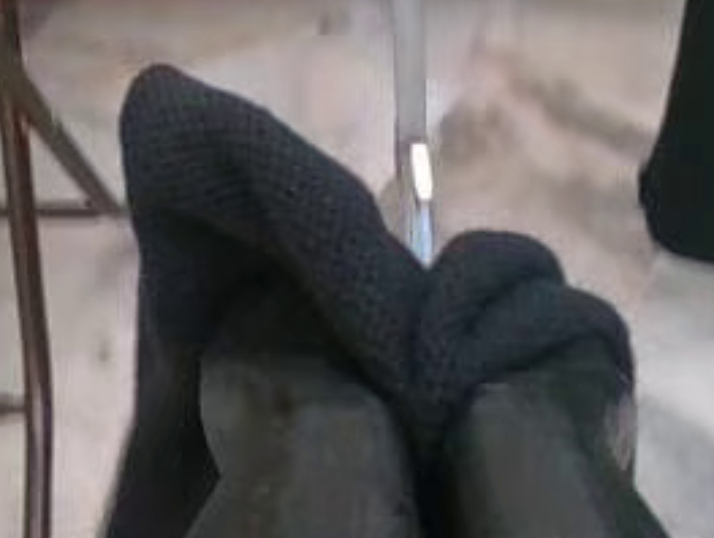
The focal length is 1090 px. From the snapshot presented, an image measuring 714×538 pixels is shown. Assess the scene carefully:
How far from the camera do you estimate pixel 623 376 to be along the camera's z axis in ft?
0.293

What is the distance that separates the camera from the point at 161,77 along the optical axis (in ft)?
0.327

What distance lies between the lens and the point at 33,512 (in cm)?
88.8

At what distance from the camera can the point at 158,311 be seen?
10.4 cm

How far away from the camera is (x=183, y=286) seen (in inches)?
3.97

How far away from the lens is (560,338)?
0.087m

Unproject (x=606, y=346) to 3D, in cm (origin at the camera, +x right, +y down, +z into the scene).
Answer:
(2.0, 0.6, 9.0)

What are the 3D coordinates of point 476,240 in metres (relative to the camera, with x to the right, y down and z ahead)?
(0.010, -0.002, 0.096)

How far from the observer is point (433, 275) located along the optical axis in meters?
0.087

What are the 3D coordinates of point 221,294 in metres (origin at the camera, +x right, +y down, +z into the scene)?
(-0.012, 0.002, 0.099)

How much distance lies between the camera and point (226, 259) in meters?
0.098

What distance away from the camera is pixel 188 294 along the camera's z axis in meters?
0.101
